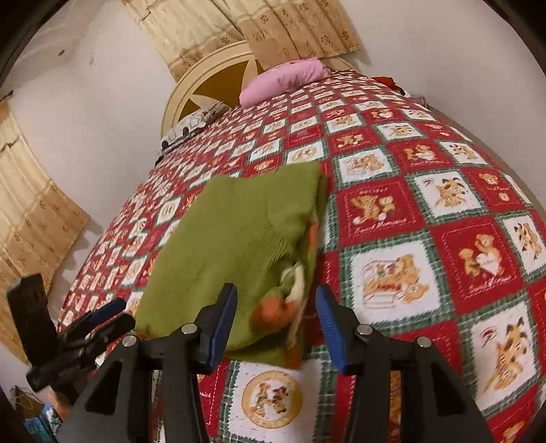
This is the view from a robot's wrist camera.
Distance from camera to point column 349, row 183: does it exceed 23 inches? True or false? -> false
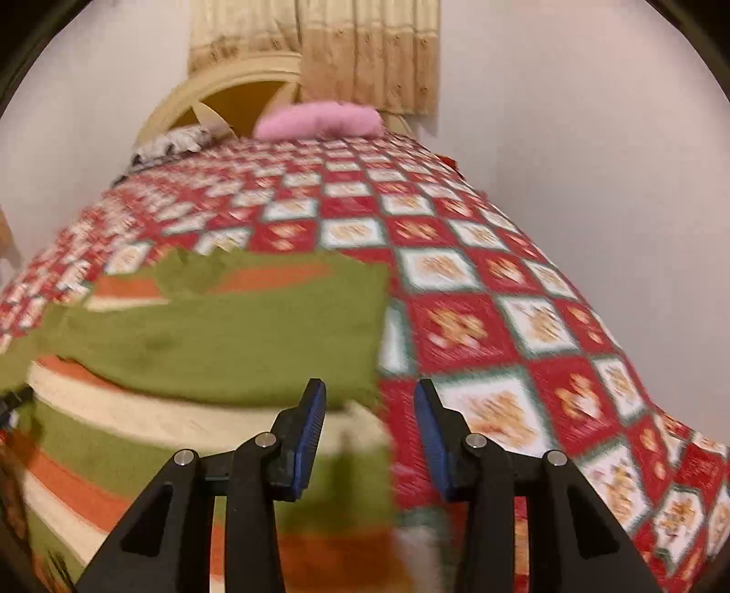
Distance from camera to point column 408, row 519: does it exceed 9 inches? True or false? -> false
